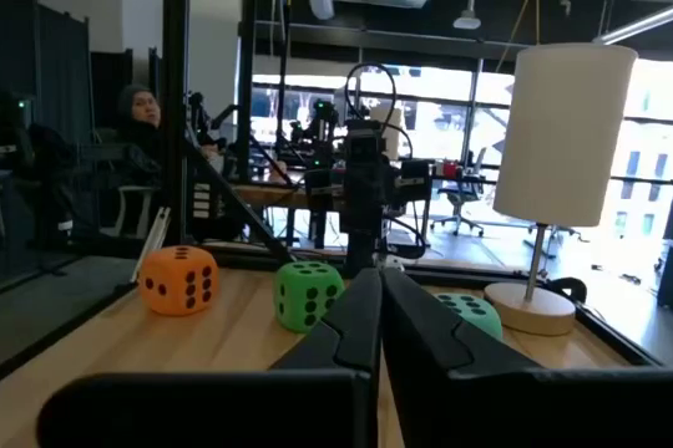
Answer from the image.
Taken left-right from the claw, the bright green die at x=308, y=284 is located 0.066 m left.
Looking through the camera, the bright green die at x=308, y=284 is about 0.535 m away.
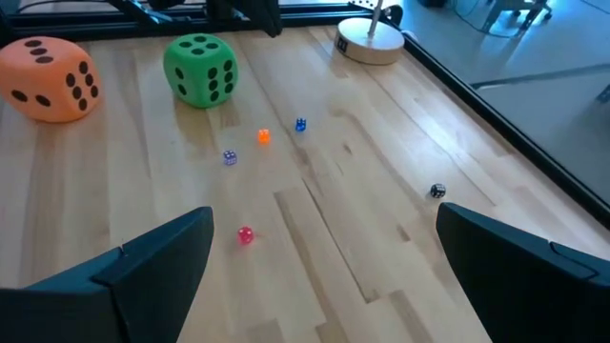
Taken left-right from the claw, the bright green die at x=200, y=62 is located 0.148 m left.
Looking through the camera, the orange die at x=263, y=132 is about 0.429 m away.
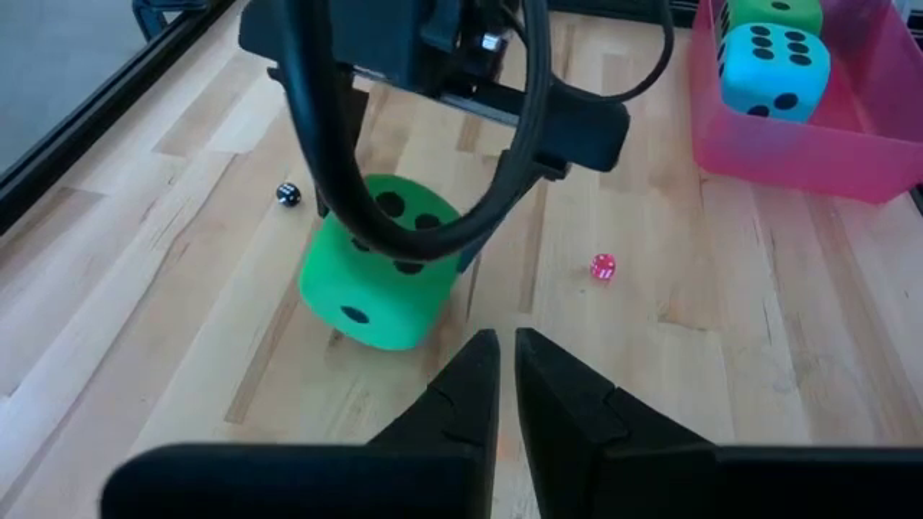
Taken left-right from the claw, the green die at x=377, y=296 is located 0.057 m left.
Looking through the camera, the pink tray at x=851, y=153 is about 0.366 m away.
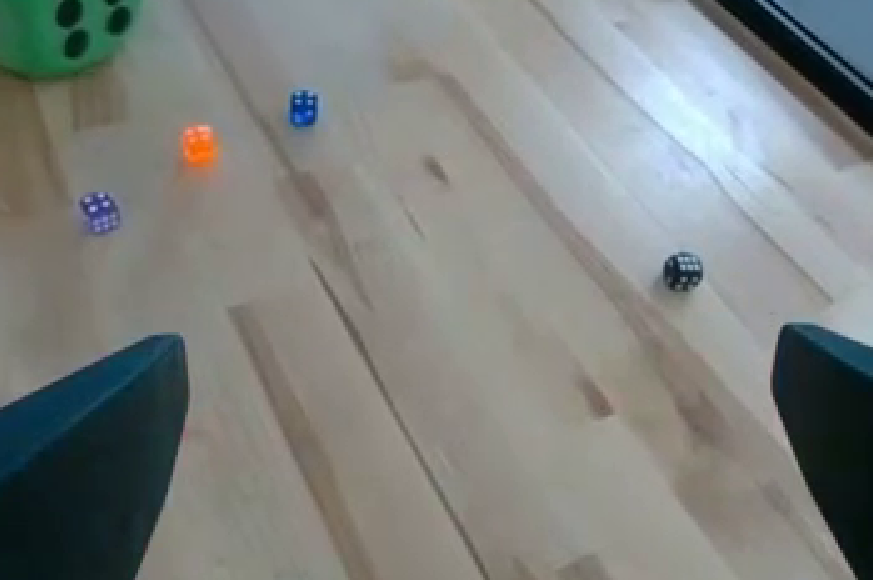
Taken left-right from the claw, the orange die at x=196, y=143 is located 0.122 m left.
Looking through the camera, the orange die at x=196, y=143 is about 0.396 m away.
